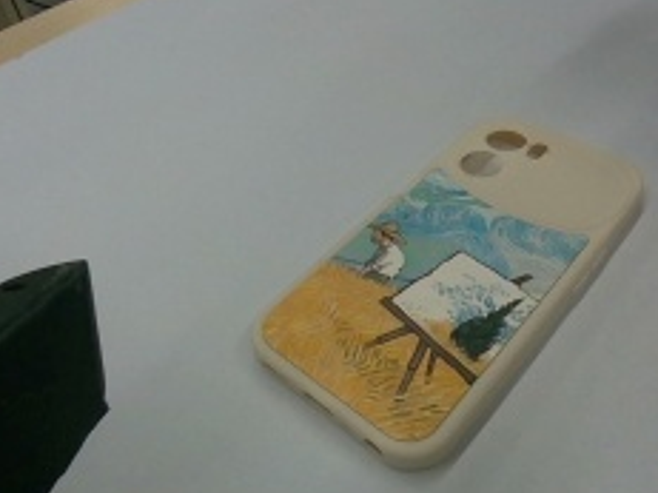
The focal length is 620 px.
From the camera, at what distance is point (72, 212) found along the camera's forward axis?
0.286 metres

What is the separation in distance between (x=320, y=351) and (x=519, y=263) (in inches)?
3.32

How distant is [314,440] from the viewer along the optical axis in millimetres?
198

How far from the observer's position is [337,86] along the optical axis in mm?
346

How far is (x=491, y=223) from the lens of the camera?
0.247 metres

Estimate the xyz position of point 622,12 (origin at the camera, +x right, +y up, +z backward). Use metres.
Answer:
(0.187, 0.149, -0.383)

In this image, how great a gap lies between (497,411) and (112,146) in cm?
23.0

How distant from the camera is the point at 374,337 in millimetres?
211

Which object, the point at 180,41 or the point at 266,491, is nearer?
the point at 266,491

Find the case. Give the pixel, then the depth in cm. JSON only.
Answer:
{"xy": [457, 289], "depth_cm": 22.4}

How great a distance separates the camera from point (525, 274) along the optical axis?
0.754 feet

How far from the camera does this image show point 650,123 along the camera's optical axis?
0.986 feet

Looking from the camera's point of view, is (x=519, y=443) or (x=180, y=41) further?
(x=180, y=41)

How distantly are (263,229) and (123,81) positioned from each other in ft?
0.539

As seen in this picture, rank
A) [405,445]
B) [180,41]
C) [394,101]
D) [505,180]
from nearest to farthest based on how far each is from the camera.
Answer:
[405,445], [505,180], [394,101], [180,41]

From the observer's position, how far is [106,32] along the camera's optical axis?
1.363ft

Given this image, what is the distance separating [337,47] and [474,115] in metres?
0.107

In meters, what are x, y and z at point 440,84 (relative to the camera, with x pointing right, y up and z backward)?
(0.062, 0.090, -0.340)
